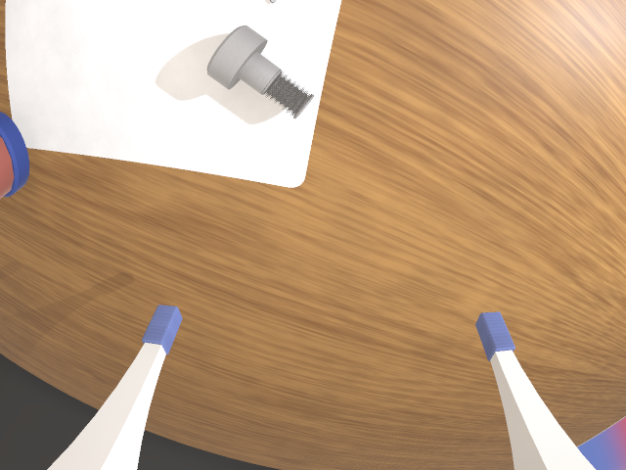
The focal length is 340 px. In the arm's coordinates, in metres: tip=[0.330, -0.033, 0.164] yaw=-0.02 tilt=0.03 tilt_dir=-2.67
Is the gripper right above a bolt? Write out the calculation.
Bolt: pixel (254, 70)
Going straight down, the gripper lands at: (337, 154)
Offset right in the picture ≈ -0.048 m
Offset up in the picture ≈ 0.064 m
Picture right, in the arm's axes = (cos(yaw), sin(yaw)) = (cos(-0.02), sin(-0.02)) = (1.000, -0.020)
Picture up, in the arm's axes = (-sin(yaw), cos(yaw)) = (0.020, 1.000)
Move = offset right × picture right + offset up × picture up = -0.048 × (1.000, -0.020) + 0.064 × (0.020, 1.000) = (-0.047, 0.065) m
Goal = tip + move = (0.330, -0.033) + (-0.047, 0.065) = (0.283, 0.032) m
Distance to move = √((-0.047)² + 0.065²) = 0.080 m
Lined up (within 0.02 m)? 0.080 ≥ 0.02, so no
